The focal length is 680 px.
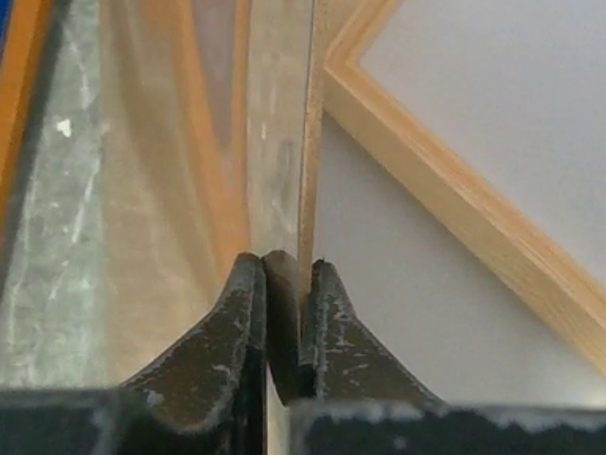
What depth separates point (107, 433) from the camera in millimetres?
34

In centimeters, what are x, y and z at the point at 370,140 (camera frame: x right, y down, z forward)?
(3.1, -3.9, 30.3)

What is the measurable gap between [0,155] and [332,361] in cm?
37.3

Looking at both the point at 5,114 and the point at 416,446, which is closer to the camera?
the point at 416,446

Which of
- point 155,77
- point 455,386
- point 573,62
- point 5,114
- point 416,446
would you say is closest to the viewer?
point 416,446

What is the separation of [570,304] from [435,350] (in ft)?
0.206

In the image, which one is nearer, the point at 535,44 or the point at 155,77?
the point at 535,44

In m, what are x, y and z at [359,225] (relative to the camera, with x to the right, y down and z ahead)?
(0.026, -0.001, 0.312)

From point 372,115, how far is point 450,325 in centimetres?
9.8

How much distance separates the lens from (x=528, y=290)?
0.275m

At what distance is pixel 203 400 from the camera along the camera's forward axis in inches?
2.97

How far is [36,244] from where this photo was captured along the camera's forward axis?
0.436 meters

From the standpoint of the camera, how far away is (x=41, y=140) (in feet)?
1.382

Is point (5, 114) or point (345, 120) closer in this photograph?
point (345, 120)

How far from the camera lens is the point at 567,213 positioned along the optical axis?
26.3cm

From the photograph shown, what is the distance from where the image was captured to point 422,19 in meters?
0.283

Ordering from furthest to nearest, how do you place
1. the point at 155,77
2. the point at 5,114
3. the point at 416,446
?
the point at 5,114 > the point at 155,77 > the point at 416,446

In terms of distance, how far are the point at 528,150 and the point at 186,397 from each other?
22.2cm

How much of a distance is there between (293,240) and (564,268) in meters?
0.174

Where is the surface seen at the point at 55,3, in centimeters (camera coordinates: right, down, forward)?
(-14.6, -13.2, 39.8)

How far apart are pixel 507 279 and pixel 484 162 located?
1.93 inches

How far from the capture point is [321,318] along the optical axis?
4.13 inches

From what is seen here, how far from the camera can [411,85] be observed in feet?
0.949
